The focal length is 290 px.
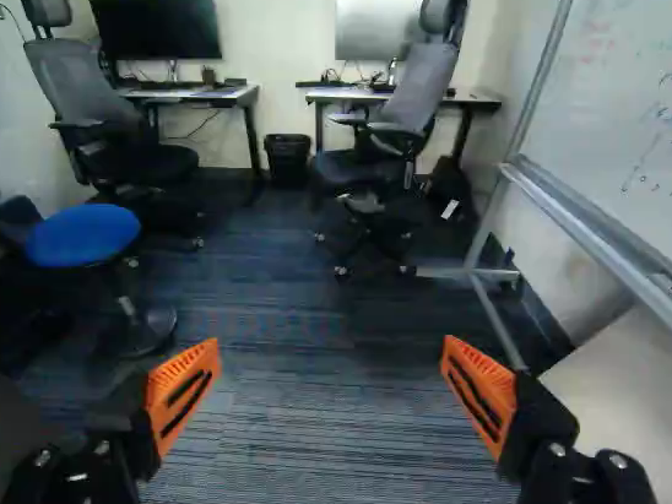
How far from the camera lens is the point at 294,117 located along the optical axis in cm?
250.5

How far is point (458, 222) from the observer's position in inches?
87.44

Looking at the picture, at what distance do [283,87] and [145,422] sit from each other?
2.655 meters

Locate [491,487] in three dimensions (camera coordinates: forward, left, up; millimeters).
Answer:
(835, -471, -715)

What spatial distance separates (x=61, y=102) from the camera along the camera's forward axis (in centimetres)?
140.1

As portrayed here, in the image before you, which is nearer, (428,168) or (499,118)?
(499,118)

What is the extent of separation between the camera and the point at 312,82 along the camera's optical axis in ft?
7.417

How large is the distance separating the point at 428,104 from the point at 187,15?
1.729m

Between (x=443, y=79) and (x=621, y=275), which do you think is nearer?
(x=621, y=275)

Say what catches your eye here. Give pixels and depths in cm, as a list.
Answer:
- blue stool (84, 237): 89.9 cm
- whiteboard (622, 107): 76.8 cm

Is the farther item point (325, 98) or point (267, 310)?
point (325, 98)

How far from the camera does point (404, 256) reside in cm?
180.4

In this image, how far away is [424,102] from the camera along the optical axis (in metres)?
1.361

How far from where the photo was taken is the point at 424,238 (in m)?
2.030

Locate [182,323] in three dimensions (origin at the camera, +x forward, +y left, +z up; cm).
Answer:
(131.4, 71.6, -33.3)

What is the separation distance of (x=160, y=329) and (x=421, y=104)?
149.9cm

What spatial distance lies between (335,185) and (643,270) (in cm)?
107.3

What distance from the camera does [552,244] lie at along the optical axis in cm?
138.5
